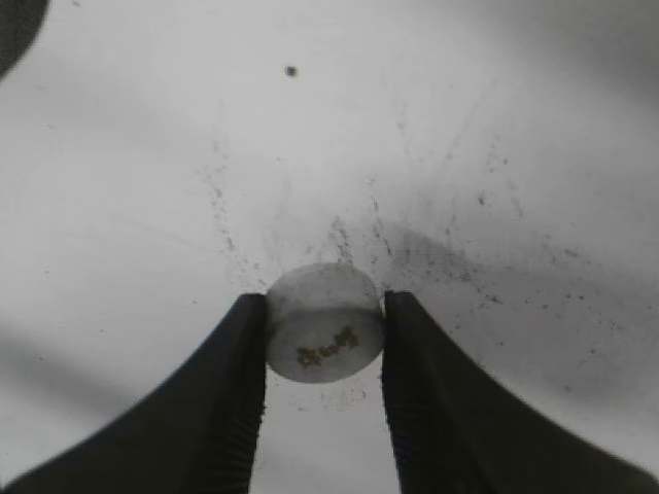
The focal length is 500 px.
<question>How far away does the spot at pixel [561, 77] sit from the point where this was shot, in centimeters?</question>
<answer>10.8 centimeters</answer>
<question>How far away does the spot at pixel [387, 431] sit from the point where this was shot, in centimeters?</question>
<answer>17.7 centimeters</answer>
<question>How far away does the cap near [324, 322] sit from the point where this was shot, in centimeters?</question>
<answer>11.1 centimeters</answer>
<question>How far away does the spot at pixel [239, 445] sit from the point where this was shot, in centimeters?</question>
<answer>8.6 centimeters</answer>
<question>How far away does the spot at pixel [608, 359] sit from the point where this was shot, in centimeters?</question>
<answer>13.8 centimeters</answer>
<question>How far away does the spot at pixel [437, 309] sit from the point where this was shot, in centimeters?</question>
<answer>14.6 centimeters</answer>
